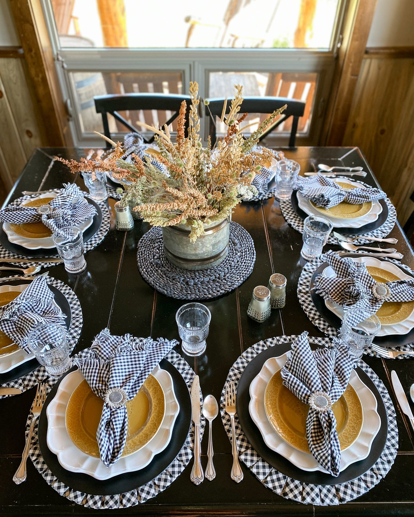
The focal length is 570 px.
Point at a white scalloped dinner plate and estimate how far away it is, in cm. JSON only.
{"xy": [95, 463], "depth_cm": 122.5}
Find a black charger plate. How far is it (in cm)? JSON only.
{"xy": [128, 476], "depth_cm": 121.9}
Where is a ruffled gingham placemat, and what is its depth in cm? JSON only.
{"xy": [139, 491], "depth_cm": 120.6}
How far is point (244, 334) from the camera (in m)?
1.513
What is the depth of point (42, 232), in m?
1.817
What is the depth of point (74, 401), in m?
1.322
